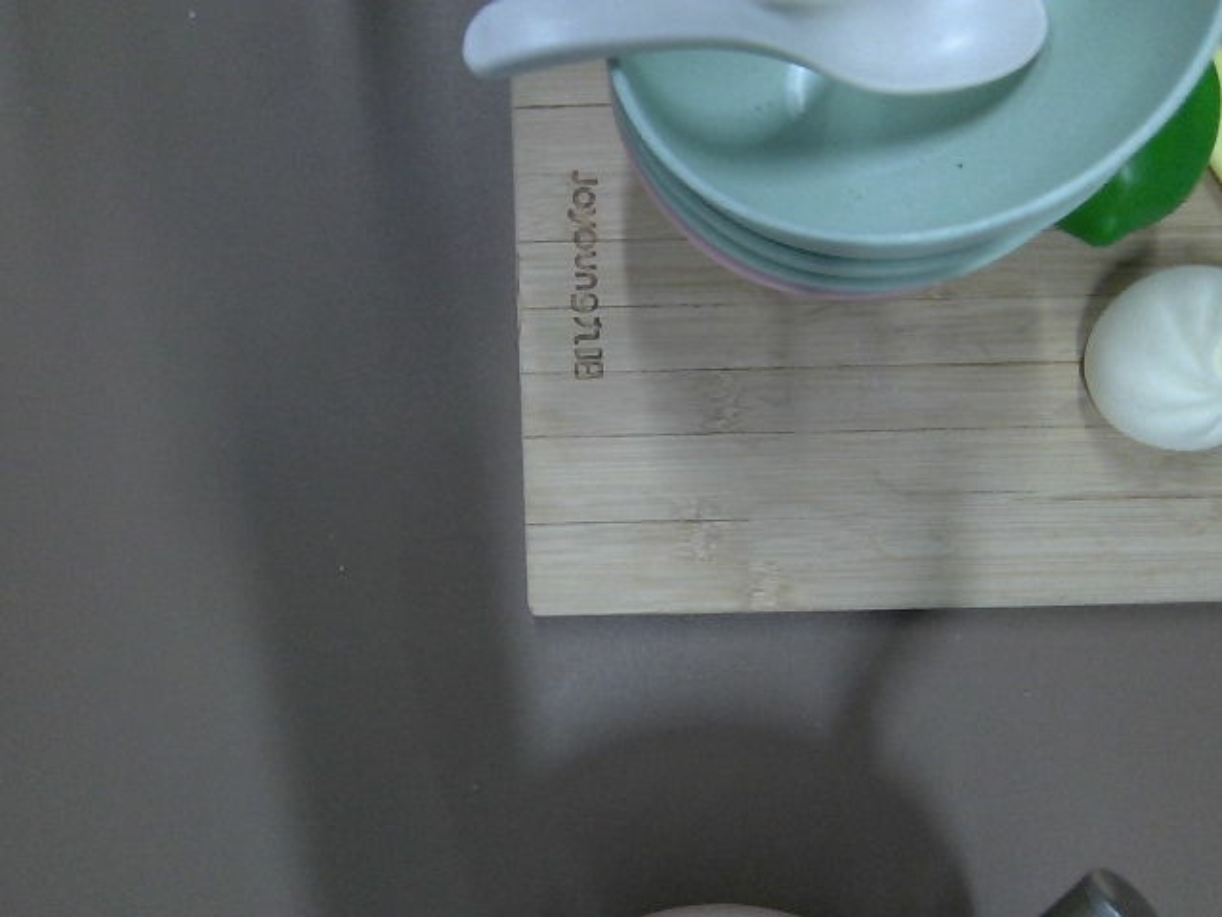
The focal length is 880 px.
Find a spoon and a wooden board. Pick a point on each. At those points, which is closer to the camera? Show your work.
Spoon: at (884, 46), depth ≈ 23.2 cm
Wooden board: at (749, 449), depth ≈ 31.4 cm
Comparison: 23.2 < 31.4
Closer: spoon
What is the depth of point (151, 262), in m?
0.322
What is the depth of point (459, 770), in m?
0.335
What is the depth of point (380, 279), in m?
0.320
